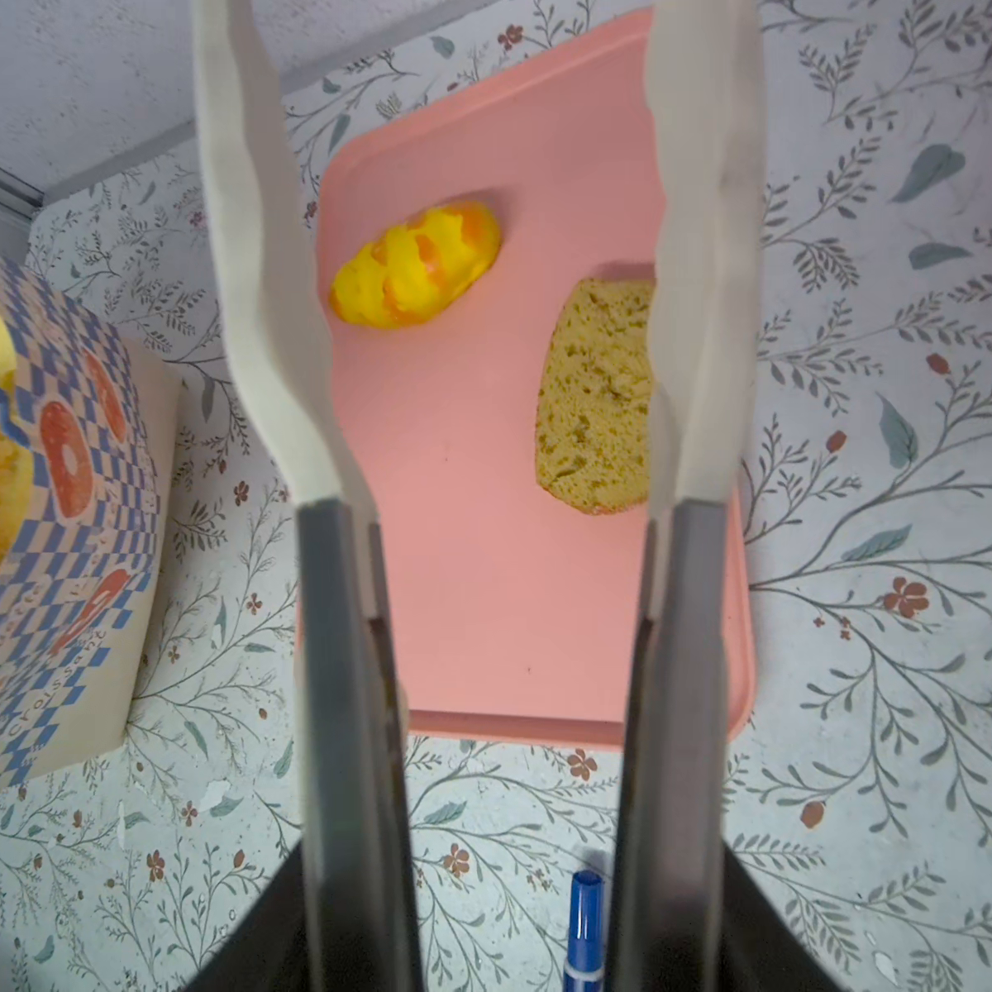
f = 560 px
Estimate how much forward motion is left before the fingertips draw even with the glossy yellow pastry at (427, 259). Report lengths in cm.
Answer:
Around 28.5 centimetres
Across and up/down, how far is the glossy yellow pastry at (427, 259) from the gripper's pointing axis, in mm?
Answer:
Left by 46 millimetres, then up by 50 millimetres
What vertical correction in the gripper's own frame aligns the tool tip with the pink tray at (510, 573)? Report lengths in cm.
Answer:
Down by 9.3 centimetres
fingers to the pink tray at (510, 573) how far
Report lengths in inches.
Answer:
Around 8.4 inches
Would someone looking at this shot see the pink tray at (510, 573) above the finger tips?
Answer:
Yes
